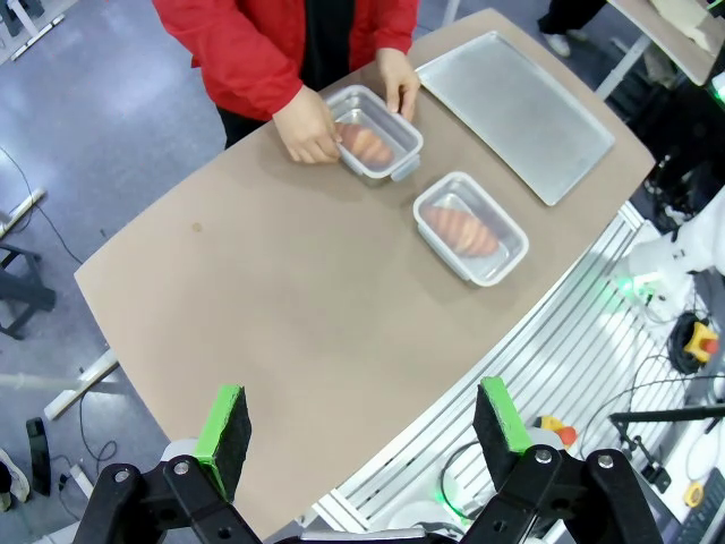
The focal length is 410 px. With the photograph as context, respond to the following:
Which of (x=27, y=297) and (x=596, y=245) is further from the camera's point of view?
(x=27, y=297)

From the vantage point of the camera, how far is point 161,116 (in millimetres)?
1738

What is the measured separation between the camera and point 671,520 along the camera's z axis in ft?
2.163

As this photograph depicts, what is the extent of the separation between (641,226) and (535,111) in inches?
17.08

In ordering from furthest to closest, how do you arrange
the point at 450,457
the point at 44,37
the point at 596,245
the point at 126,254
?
1. the point at 44,37
2. the point at 596,245
3. the point at 450,457
4. the point at 126,254

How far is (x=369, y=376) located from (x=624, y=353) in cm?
63.5

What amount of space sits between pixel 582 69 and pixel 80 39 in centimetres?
321.7

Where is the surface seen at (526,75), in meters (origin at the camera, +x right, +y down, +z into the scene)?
(0.391, -0.483, 0.844)

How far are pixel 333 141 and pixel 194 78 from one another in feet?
5.314

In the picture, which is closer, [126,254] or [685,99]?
[126,254]

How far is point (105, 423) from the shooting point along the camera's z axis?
1370 mm

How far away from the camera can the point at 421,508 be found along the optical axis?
694 mm

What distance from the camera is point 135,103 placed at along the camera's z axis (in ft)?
5.752

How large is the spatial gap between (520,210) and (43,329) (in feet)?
6.221

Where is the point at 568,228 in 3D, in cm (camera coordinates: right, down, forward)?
(40.8, -9.9, 74.2)

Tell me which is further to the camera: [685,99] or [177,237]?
[685,99]

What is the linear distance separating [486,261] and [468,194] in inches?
4.84

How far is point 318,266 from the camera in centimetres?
68.9

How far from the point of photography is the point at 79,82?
1789 millimetres

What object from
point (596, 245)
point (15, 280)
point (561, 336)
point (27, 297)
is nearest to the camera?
point (561, 336)

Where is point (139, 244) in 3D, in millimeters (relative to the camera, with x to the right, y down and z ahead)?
(-409, -62, 679)

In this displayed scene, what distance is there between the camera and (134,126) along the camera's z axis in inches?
67.46

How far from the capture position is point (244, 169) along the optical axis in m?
0.728
